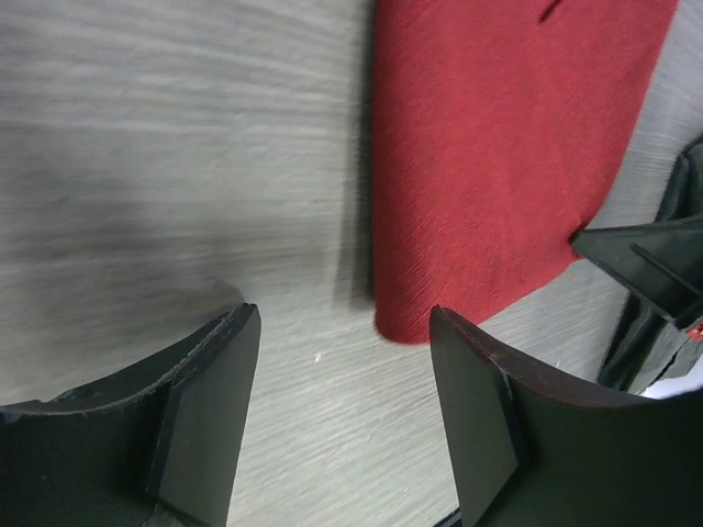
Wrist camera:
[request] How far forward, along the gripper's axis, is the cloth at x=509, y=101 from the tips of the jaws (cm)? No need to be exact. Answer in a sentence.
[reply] The approach depth from the fingertips to the cloth at x=509, y=101 is about 11 cm.
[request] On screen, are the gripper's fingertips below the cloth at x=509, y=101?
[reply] Yes.
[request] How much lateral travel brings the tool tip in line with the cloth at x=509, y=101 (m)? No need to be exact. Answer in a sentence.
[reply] Laterally, the cloth at x=509, y=101 lies away from the gripper tips by 0.08 m to the right.
